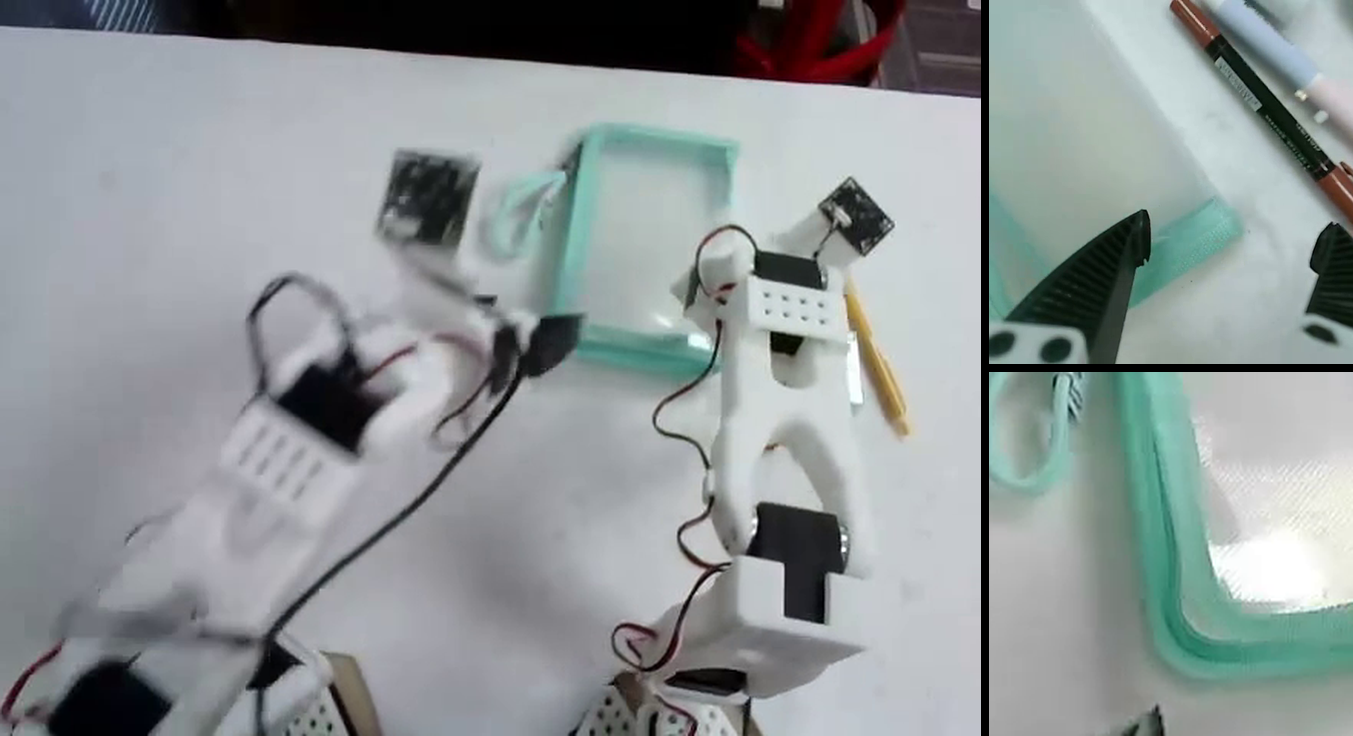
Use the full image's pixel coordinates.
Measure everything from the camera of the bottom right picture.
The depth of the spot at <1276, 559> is 30 centimeters.
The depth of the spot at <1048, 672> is 27 centimeters.
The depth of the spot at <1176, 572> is 28 centimeters.
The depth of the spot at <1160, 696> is 27 centimeters.
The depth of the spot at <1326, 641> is 28 centimeters.
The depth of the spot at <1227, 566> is 30 centimeters.
